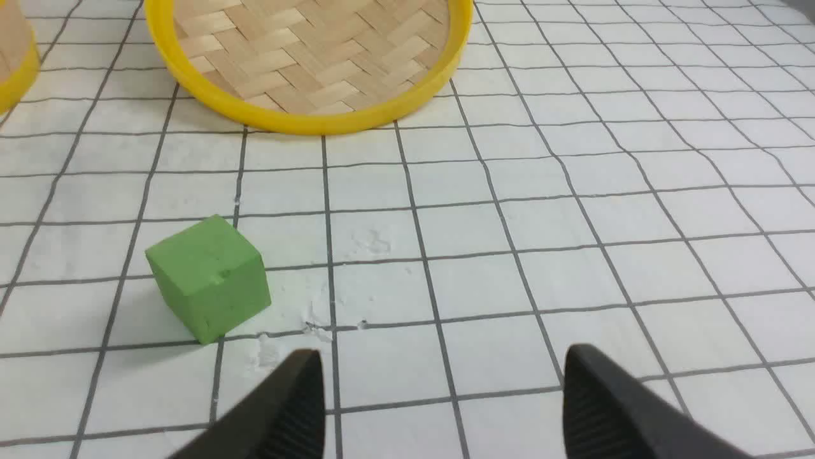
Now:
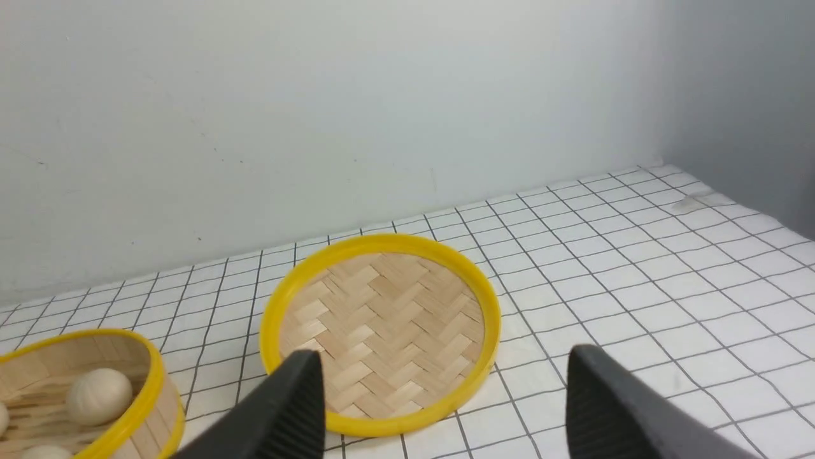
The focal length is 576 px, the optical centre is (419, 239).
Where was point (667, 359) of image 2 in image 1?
[658, 118]
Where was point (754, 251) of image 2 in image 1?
[774, 40]
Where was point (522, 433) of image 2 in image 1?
[473, 158]
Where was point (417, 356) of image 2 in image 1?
[357, 55]
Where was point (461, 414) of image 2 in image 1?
[402, 128]
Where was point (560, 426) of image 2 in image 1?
[520, 159]
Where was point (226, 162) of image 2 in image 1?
out of view
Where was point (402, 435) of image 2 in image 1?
[324, 136]
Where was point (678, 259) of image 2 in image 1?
[688, 29]
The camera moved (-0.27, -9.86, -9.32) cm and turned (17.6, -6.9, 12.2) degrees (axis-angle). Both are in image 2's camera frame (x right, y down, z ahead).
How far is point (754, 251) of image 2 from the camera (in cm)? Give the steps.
Match in image 1: (774, 40)
Lens distortion: small
Without the rotation = (774, 40) rotated by (-17.6, 6.9, -12.2) degrees = (811, 139)
Shift in y = 139 - 251 = -112 px
Pixels from centre = 139 - 239 = -100 px
Depth = (focal length * move down - pixels from centre * move ahead) / shift = (576 * (-9.86) - (-100) * (-9.32)) / (-112) = (-5679.36 - 932) / (-112) = -6611.36 / (-112) = 59.0 cm
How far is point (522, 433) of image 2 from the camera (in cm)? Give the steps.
Match in image 1: (473, 158)
Lens distortion: small
Without the rotation = (473, 158) rotated by (-17.6, 6.9, -12.2) degrees = (545, 318)
Shift in y = 318 - 433 = -115 px
Pixels from centre = 318 - 239 = 79 px
Depth = (focal length * move down - pixels from centre * move ahead) / shift = (576 * (-9.86) - 79 * (-9.32)) / (-115) = (-5679.36 - (-736.28)) / (-115) = -4943.08 / (-115) = 43.0 cm
